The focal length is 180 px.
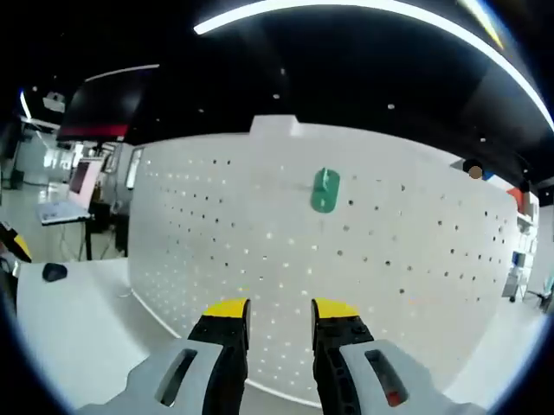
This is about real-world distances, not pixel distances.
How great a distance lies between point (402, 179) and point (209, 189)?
0.234 meters

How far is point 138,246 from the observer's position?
309 millimetres

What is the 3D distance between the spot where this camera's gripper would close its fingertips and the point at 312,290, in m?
0.063

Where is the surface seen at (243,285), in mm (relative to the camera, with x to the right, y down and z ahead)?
(-44, 88, 209)

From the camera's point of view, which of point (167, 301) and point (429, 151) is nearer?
point (167, 301)

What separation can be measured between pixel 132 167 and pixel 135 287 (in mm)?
5841

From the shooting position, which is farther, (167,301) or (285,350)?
(167,301)

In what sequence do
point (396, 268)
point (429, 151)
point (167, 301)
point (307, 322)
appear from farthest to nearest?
point (429, 151) > point (167, 301) > point (307, 322) > point (396, 268)

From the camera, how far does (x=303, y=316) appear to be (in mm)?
181

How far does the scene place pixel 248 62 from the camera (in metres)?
1.606

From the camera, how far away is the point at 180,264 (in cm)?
25.1

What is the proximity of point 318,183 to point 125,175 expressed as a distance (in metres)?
5.571

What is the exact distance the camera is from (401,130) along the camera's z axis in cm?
208.5

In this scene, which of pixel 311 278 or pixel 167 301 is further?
pixel 167 301

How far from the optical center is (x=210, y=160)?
237mm

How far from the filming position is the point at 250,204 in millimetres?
210

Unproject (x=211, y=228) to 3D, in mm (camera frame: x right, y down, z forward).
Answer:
(-90, 19, 230)

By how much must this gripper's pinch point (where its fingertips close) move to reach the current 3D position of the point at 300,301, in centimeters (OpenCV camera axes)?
(1.1, 4.0, 5.6)

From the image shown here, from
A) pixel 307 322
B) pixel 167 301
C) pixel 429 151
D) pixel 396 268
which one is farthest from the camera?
pixel 429 151

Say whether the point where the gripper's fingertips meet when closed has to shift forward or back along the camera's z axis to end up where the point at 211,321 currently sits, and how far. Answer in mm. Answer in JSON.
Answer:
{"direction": "back", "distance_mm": 56}

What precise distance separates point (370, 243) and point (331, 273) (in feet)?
0.163

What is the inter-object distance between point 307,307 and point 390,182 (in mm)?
157

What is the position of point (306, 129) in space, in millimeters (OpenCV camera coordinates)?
(446, -1417, 2810)

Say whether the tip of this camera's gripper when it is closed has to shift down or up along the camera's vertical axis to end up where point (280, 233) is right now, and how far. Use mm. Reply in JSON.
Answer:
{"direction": "up", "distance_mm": 34}

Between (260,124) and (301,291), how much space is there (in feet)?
10.427

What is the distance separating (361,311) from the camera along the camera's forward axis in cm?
16.0

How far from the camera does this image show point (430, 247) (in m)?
0.139
